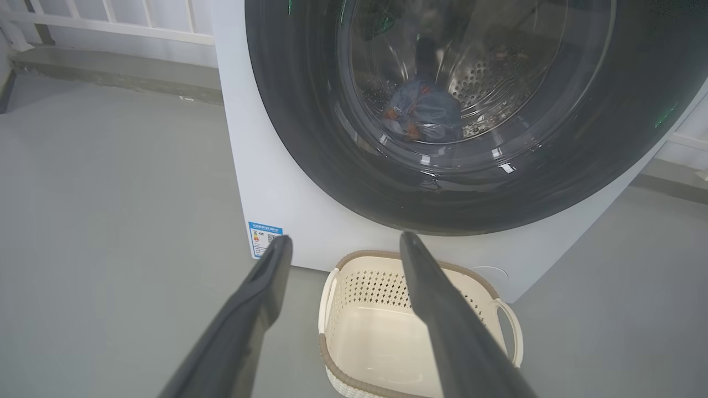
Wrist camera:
[request] Depth of the surface at 564,181 from the viewer?
[reply] 325 mm.
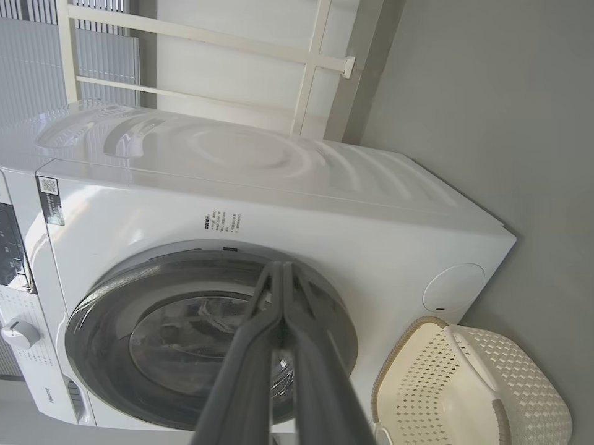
[request] Depth of the surface at 381,405 from the viewer?
[reply] 571 mm.
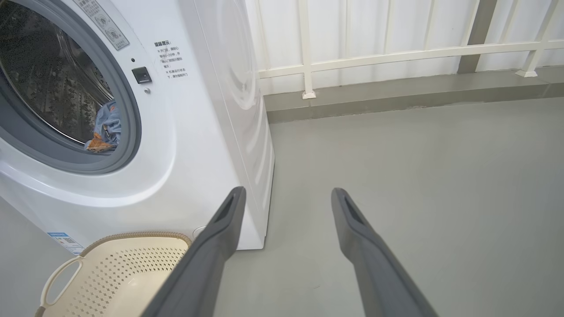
[request] Depth of the surface at 155,95 from the viewer?
[reply] 315 mm.
